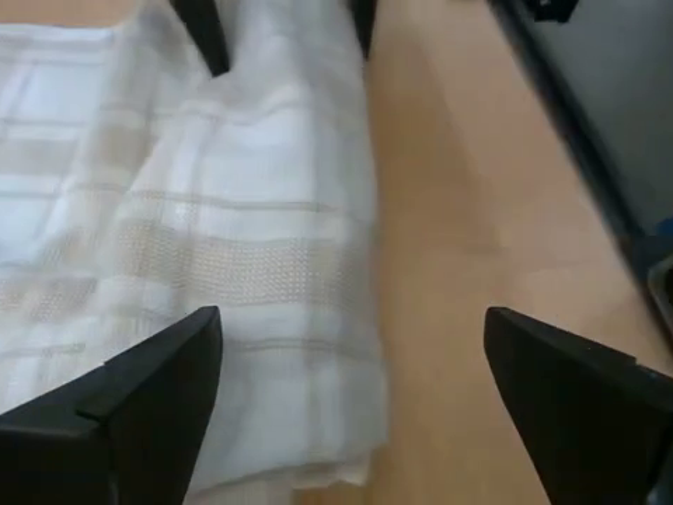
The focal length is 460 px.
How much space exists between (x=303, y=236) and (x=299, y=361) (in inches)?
1.52

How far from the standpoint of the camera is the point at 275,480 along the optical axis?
0.404 feet

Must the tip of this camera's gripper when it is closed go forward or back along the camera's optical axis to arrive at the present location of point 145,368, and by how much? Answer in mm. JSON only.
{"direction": "back", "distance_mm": 38}

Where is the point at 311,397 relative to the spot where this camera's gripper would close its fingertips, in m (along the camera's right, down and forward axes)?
(-0.011, 0.019, 0.014)

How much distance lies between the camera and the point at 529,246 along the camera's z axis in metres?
0.180

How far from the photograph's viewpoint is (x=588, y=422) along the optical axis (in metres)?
0.075

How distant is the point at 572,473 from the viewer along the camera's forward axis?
0.080 m

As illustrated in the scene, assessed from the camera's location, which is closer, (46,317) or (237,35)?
(46,317)

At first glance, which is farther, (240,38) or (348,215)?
(240,38)

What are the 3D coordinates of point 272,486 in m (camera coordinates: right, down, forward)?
(-0.018, 0.065, 0.124)

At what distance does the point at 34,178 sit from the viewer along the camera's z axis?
18.6cm

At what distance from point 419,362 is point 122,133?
0.499ft

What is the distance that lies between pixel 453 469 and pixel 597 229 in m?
0.111

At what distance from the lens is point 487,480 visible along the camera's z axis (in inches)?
5.45

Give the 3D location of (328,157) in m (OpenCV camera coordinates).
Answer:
(-0.003, -0.033, 0.158)

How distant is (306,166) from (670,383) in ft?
0.374

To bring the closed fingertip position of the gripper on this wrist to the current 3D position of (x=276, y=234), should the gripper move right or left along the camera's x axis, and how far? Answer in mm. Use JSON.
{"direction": "left", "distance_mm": 24}

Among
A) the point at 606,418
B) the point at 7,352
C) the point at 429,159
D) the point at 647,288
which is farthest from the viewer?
the point at 429,159

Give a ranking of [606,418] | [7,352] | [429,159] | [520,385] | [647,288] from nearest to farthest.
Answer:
[606,418] → [520,385] → [7,352] → [647,288] → [429,159]

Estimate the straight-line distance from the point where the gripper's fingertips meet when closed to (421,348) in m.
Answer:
0.056

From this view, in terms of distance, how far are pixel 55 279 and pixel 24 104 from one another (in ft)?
0.352

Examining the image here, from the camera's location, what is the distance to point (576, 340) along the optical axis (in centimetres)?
8.8

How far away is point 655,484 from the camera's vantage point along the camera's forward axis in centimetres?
6.3

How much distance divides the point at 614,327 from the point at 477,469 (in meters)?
0.073

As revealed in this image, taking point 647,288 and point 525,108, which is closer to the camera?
point 647,288

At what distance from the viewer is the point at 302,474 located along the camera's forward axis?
124 mm

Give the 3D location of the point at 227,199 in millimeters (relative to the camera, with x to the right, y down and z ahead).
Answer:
(-37, -18, 154)
